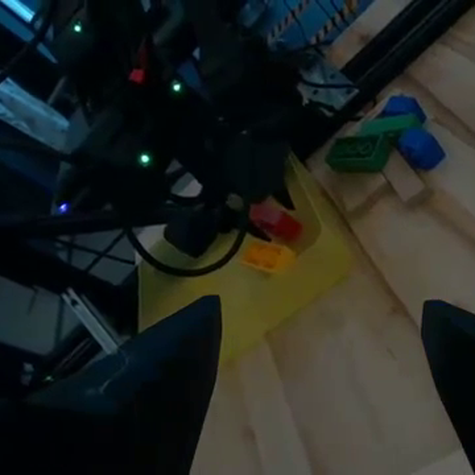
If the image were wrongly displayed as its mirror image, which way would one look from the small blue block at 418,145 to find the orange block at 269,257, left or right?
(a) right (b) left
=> a
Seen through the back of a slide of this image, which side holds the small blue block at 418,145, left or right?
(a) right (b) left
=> b
